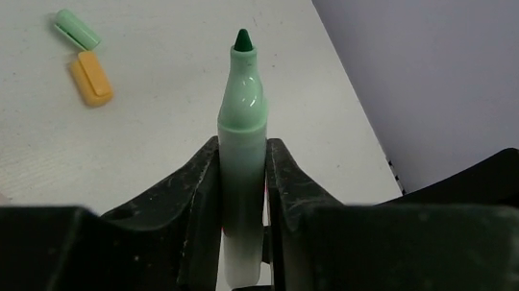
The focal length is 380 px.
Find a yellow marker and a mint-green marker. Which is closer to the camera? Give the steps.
Yellow marker: at (86, 70), depth ≈ 31.5 cm
Mint-green marker: at (242, 118), depth ≈ 10.6 cm
Depths: 10.6 < 31.5
Closer to the camera: mint-green marker
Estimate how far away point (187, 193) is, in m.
0.089
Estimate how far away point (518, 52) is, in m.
0.569
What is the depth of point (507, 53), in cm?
57.8
